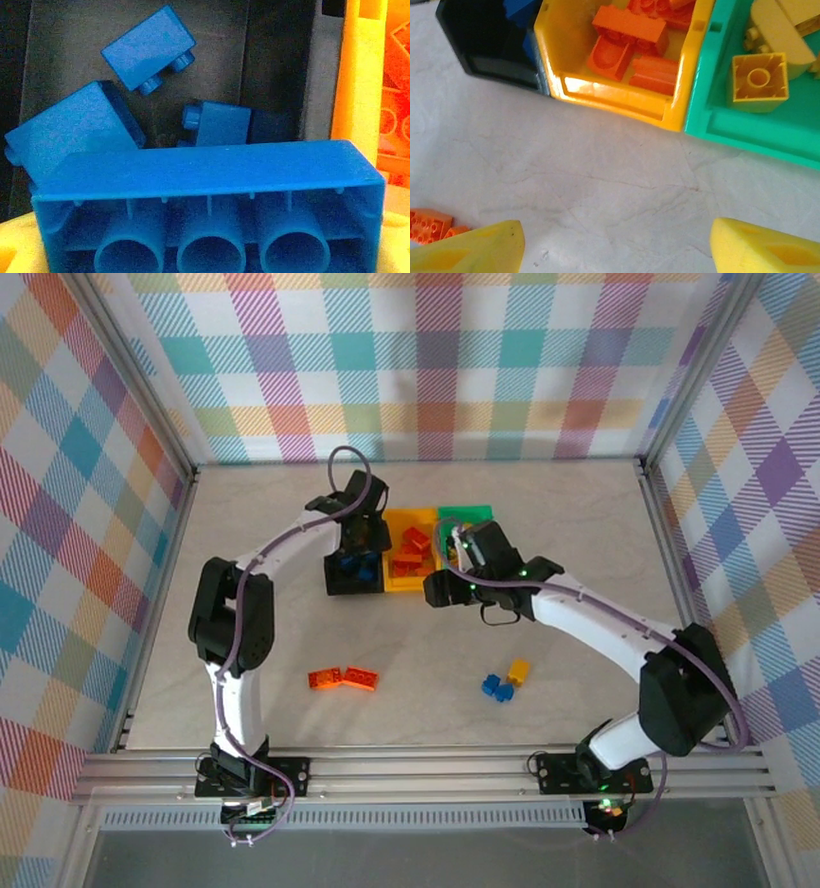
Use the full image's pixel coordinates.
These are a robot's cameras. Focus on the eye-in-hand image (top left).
> does the blue brick seen at <211, 226> fall within 4.5 centimeters of gripper tips
True or false?
true
